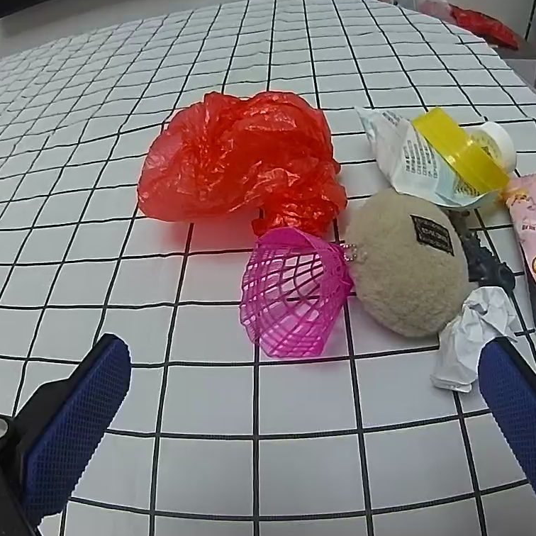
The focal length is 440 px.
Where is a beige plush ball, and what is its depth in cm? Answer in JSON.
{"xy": [409, 262], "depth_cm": 18.4}
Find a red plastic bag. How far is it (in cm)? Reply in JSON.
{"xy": [227, 154], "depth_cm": 22.8}
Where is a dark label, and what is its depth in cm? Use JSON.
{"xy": [429, 233], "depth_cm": 19.4}
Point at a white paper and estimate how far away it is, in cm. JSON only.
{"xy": [488, 313], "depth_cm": 17.9}
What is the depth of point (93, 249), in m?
0.271
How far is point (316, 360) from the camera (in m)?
0.204
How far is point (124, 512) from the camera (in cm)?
14.9
